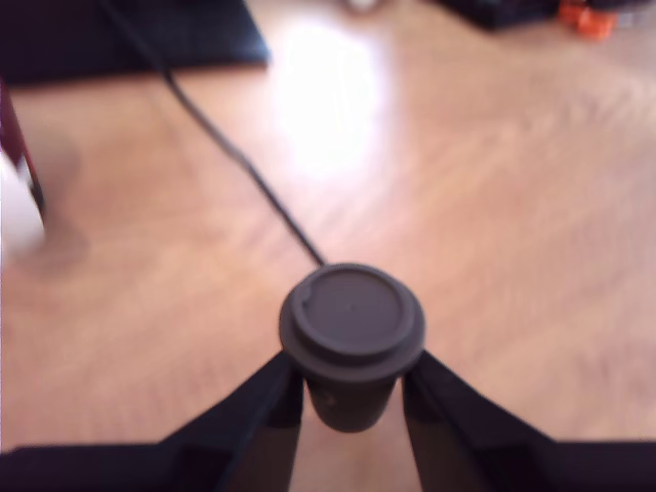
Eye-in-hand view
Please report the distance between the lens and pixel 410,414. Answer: 11.3 centimeters
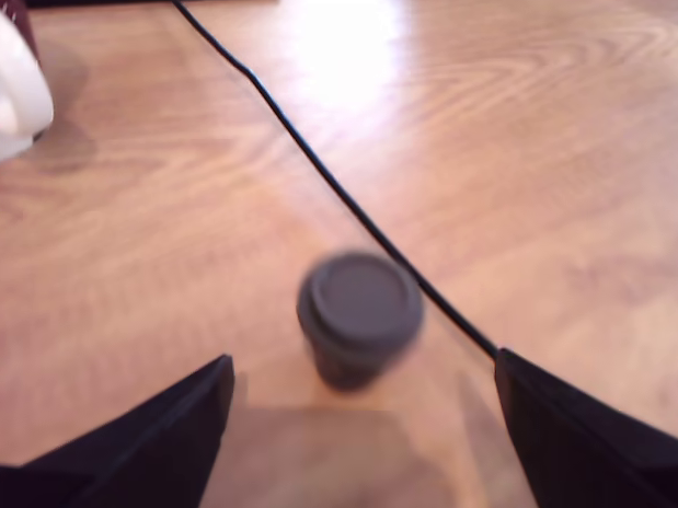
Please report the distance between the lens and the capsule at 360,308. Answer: 12.9 centimeters
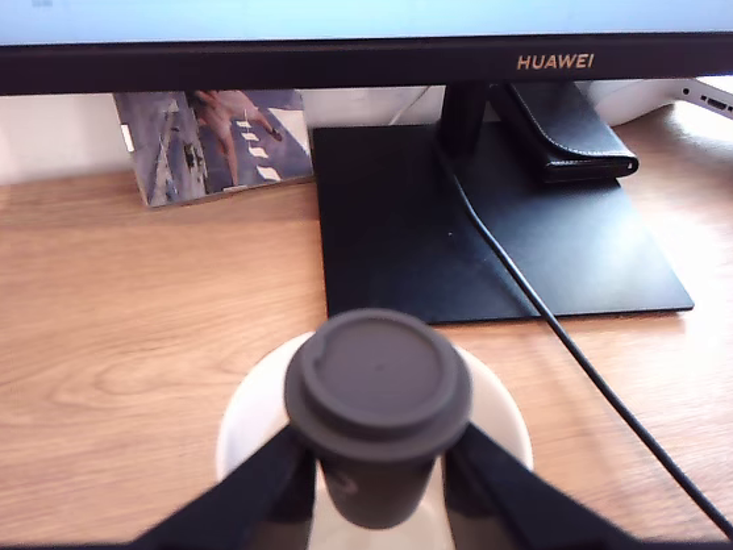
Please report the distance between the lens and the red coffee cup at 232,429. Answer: 16.9 centimeters
